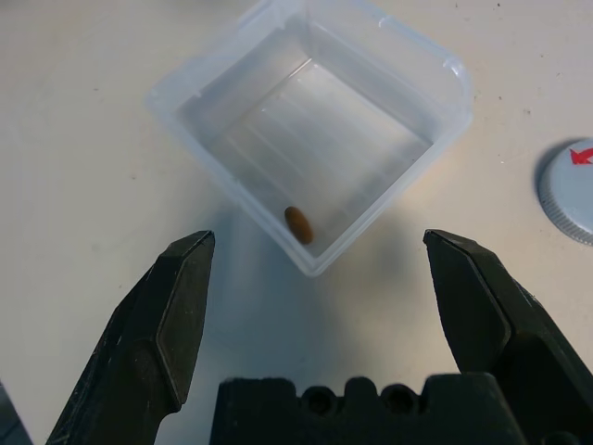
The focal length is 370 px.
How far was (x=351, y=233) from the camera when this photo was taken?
0.162m

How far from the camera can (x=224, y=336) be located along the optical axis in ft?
0.508

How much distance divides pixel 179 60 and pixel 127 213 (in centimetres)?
10.3

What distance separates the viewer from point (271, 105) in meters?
0.200

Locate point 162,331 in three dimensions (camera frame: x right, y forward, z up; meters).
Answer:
(-0.027, 0.076, -0.023)

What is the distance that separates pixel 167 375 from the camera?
0.254ft

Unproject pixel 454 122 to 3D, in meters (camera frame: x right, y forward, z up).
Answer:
(0.078, 0.174, 0.048)

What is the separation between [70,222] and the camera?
188mm

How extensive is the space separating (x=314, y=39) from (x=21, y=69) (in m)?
0.196

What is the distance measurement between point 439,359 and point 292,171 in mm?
105

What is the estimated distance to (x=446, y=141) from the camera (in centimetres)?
16.9

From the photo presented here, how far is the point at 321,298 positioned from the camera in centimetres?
15.6

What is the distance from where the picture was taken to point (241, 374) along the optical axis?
0.149 m

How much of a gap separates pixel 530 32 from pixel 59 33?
0.295 m

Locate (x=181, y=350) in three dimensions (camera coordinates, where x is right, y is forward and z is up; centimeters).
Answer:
(-2.6, 8.6, -3.0)

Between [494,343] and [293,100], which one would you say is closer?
[494,343]

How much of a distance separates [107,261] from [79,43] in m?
0.164

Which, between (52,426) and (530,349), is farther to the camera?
(52,426)

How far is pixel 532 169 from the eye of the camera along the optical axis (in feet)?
0.542

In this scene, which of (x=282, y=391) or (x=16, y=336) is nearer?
(x=282, y=391)
